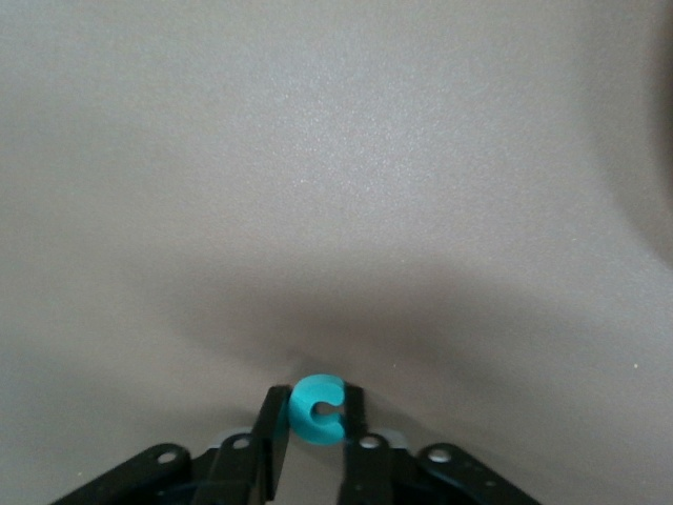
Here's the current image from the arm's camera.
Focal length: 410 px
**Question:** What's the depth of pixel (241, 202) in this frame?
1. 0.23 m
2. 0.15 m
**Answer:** 2.

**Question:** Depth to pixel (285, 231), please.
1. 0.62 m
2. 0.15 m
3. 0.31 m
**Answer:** 2.

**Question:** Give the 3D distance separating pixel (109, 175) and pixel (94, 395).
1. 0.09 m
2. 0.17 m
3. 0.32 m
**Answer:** 1.

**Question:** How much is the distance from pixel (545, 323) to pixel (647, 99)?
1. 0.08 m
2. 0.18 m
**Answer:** 1.

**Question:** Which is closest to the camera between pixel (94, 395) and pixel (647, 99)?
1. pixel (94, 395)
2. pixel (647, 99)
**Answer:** 2.

